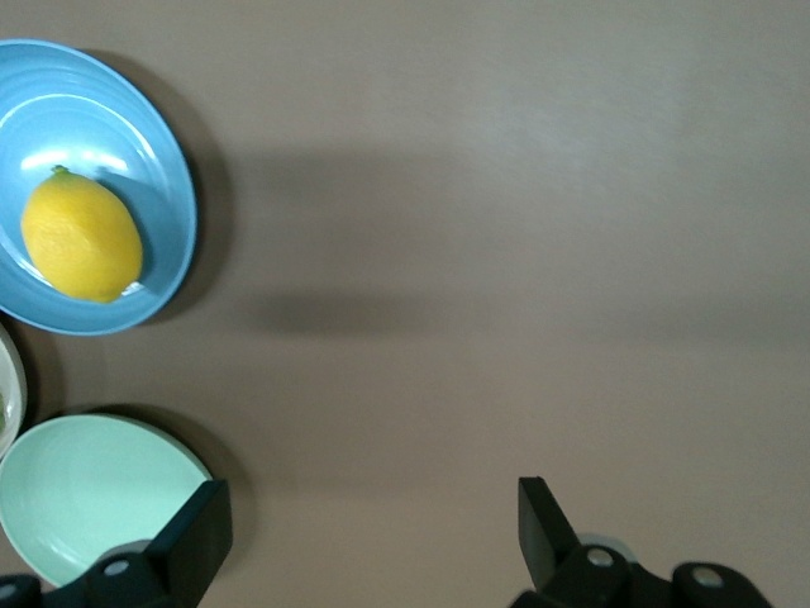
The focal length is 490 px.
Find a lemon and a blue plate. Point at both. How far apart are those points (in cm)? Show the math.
Lemon: at (80, 233), depth: about 30.3 cm
Blue plate: at (71, 113), depth: about 33.3 cm
Offset across the image: about 9.1 cm
Depth offset = 33.3 - 30.3 = 3.0 cm
Distance = sqrt(offset across the image^2 + depth offset^2) = sqrt(9.1^2 + 3.0^2) = 9.6 cm
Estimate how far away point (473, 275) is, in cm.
35.8
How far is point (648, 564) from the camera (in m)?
0.425
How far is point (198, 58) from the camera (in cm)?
32.5
